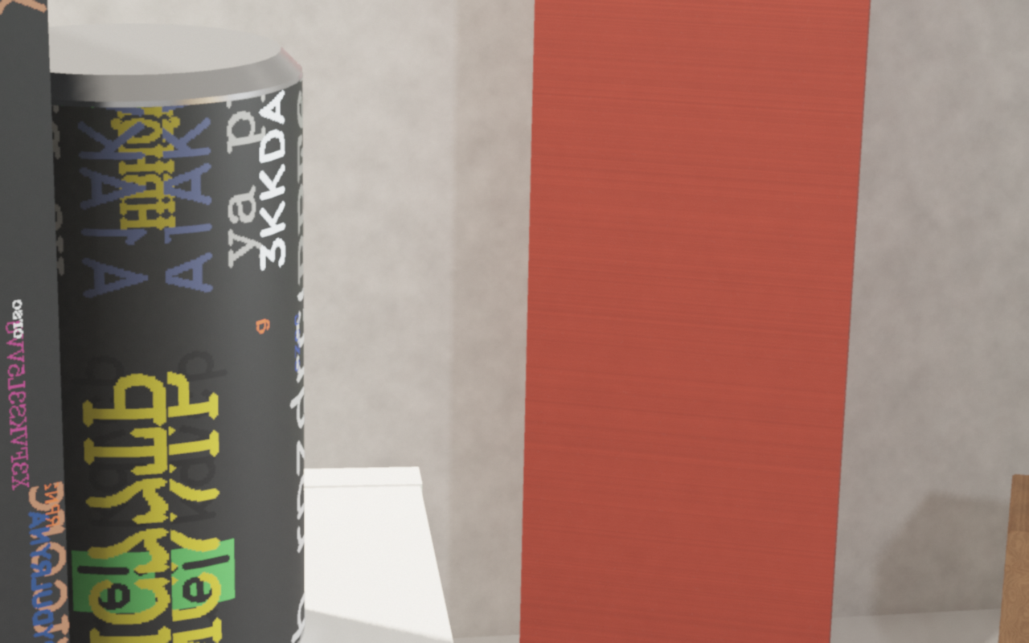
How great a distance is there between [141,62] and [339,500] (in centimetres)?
16.2

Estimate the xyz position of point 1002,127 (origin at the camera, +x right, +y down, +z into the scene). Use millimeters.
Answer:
(750, -298, 3606)

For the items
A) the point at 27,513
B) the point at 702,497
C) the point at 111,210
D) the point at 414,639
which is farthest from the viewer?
the point at 702,497

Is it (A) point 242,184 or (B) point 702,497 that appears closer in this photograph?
(A) point 242,184

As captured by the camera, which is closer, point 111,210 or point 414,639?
point 111,210

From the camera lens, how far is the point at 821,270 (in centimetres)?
305.2

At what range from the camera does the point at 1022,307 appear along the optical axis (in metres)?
3.697

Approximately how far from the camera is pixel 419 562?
0.521 m

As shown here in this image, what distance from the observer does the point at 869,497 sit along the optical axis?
3741 millimetres

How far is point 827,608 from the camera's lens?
3.175m

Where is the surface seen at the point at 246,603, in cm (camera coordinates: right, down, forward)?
(-5.1, 5.4, 44.6)

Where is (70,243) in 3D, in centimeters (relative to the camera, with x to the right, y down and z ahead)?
(-7.9, -1.4, 41.7)

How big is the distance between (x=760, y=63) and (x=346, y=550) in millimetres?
2525

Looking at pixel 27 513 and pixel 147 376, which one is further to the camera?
pixel 147 376

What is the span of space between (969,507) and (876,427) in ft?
0.717

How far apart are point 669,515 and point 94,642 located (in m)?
2.775

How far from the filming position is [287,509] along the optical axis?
17.82 inches

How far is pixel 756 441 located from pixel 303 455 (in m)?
2.701

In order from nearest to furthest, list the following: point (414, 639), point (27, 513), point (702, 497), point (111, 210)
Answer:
1. point (27, 513)
2. point (111, 210)
3. point (414, 639)
4. point (702, 497)

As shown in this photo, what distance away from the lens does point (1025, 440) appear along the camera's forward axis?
3.762 m

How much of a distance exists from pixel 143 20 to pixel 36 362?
300.9 cm

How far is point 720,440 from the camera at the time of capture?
3145 millimetres

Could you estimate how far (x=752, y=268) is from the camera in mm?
3072
